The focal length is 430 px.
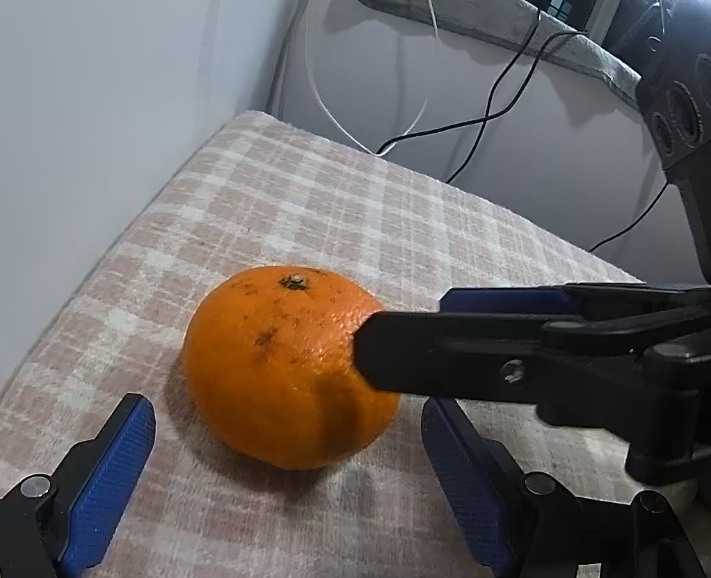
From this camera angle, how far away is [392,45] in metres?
0.426

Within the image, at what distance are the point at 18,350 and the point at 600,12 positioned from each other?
145.7 centimetres

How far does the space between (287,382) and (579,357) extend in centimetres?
7.0

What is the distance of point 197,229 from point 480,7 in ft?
1.307

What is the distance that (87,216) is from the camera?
0.472 ft

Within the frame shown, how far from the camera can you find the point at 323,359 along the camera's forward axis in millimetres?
111

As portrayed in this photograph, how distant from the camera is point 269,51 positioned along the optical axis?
1.233ft

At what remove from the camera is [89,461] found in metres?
0.073

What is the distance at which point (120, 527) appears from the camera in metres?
0.097

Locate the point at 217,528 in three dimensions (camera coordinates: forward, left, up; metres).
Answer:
(0.109, 0.039, -0.073)

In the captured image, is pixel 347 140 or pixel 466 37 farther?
pixel 347 140

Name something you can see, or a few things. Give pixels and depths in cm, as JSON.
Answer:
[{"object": "orange", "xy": [288, 370], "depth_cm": 10.7}, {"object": "checked cloth", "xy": [368, 213], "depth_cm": 27.5}]

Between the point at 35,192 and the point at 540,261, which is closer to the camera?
the point at 35,192

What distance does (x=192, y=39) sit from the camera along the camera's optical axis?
18.2 cm

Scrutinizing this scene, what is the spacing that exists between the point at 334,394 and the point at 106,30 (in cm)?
13.8

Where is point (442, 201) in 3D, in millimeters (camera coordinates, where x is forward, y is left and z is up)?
(329, -70, 68)

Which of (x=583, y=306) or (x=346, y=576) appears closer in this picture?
(x=346, y=576)

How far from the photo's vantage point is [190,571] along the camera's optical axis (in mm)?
96
